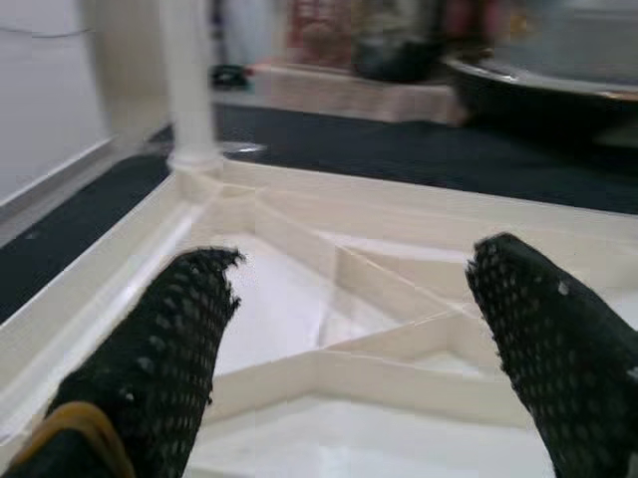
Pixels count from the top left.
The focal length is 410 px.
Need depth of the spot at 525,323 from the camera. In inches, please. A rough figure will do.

3

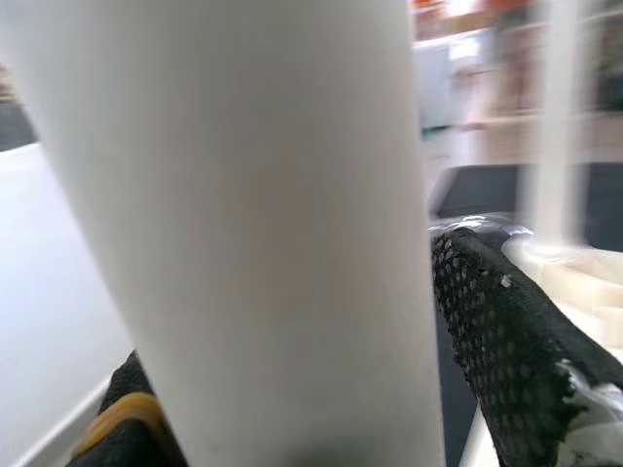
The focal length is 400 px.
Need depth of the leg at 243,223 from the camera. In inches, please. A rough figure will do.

2

